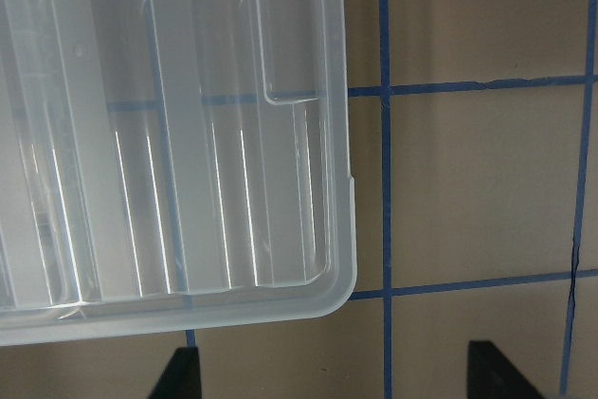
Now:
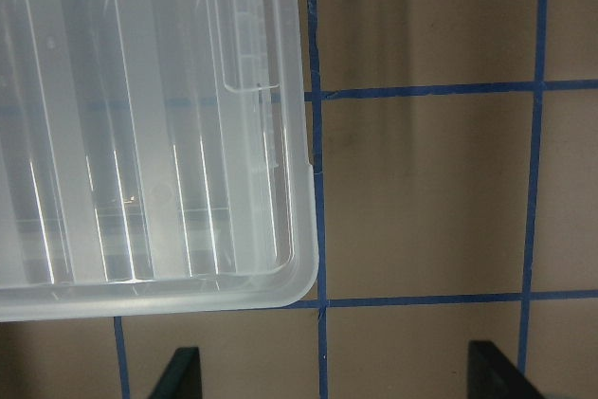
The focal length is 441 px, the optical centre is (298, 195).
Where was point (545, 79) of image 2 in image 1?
[390, 83]
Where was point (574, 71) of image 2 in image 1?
[418, 75]
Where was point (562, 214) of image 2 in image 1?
[415, 213]
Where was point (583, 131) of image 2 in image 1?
[429, 132]
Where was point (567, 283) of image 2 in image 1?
[425, 278]
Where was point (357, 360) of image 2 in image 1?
[229, 365]
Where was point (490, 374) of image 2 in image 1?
on the gripper
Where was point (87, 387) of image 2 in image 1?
out of view
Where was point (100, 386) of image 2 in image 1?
out of view
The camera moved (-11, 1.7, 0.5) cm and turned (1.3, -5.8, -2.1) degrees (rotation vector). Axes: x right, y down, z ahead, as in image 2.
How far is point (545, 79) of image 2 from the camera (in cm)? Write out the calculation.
Match in image 1: (390, 83)
Lens distortion: small
Corrected for the turn = (390, 83) rotated by (-1.3, 5.8, 2.1) degrees = (441, 95)
Parallax in x = 441 - 545 = -104 px
Pixels from centre = 441 - 298 = 143 px
Depth = (focal length * move right - pixels from centre * move ahead) / parallax = (441 * (-11) - 143 * 0.5) / (-104) = (-4851 - 71.5) / (-104) = -4922.5 / (-104) = 47.3 cm
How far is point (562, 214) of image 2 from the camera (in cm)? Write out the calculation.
Match in image 1: (415, 213)
Lens distortion: small
Corrected for the turn = (415, 213) rotated by (-1.3, 5.8, 2.1) degrees = (463, 229)
Parallax in x = 463 - 562 = -99 px
Pixels from centre = 463 - 298 = 165 px
Depth = (focal length * move right - pixels from centre * move ahead) / parallax = (441 * (-11) - 165 * 0.5) / (-99) = (-4851 - 82.5) / (-99) = -4933.5 / (-99) = 49.8 cm
